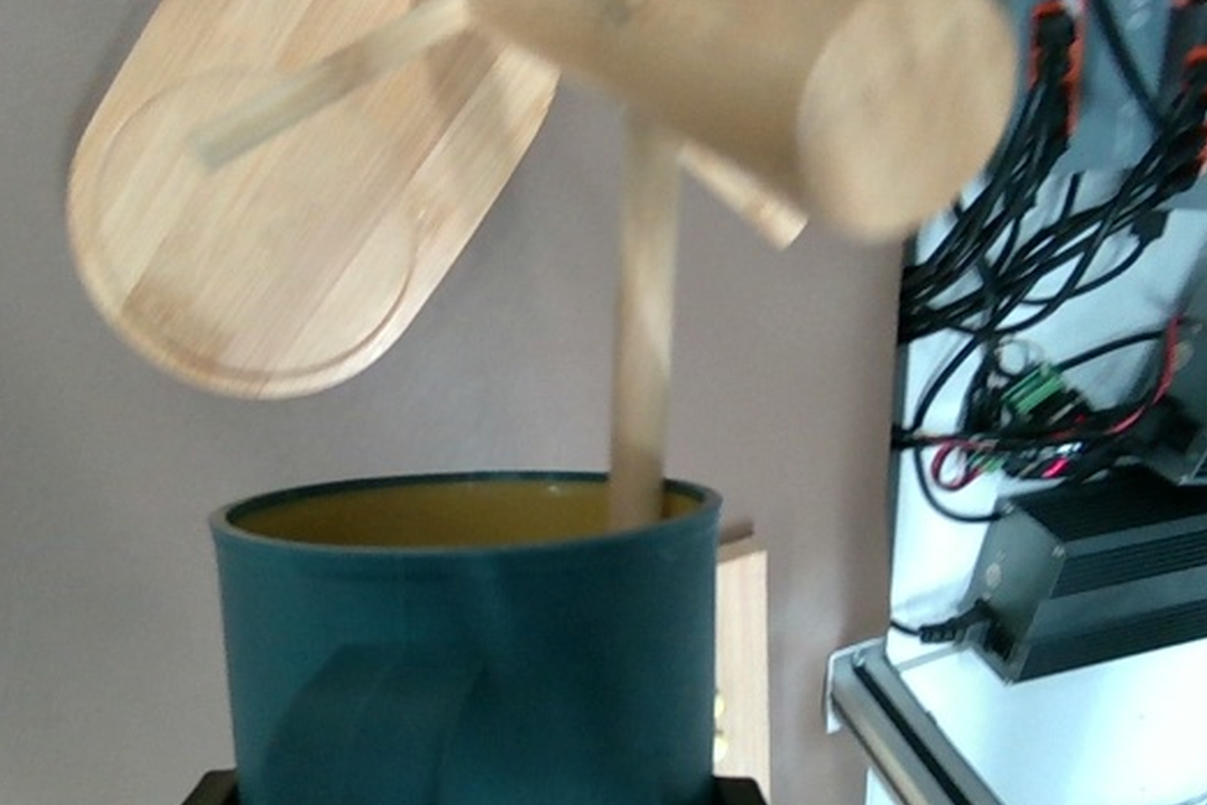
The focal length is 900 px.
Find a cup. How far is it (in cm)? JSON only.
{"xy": [470, 674], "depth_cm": 9.9}
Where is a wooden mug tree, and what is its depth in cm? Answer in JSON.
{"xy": [294, 232], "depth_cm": 34.9}
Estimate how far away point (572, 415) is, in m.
0.44
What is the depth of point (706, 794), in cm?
12.8
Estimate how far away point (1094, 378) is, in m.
0.52
